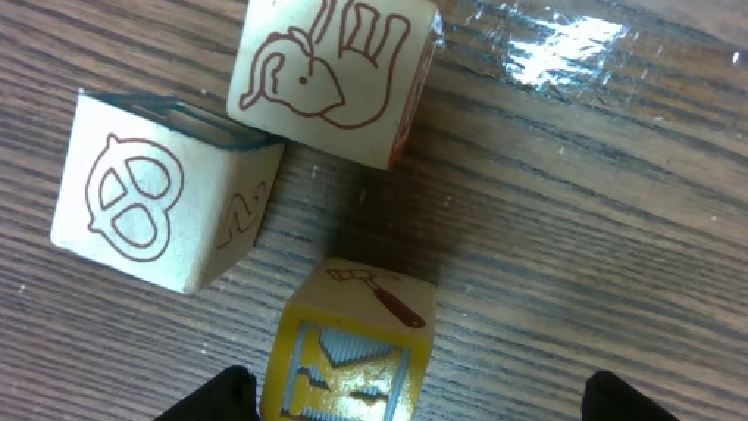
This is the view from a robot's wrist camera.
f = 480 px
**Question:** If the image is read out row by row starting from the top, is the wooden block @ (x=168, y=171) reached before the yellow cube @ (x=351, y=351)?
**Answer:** yes

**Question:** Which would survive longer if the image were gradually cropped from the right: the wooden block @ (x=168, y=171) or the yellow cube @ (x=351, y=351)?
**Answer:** the wooden block

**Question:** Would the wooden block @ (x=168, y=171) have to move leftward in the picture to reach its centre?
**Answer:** no

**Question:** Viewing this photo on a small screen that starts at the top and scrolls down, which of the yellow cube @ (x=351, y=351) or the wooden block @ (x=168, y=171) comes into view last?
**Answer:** the yellow cube

